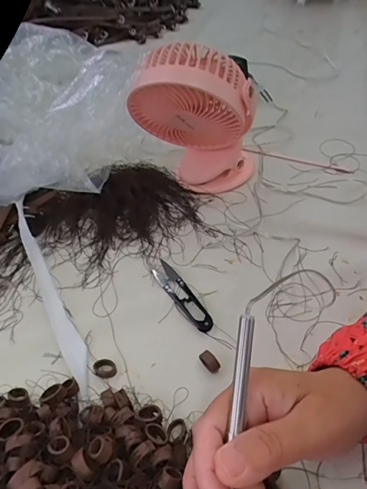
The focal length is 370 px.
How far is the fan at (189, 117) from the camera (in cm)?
45.0
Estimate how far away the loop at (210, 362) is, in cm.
34.4
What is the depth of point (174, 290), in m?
0.391
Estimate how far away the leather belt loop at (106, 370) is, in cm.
34.8
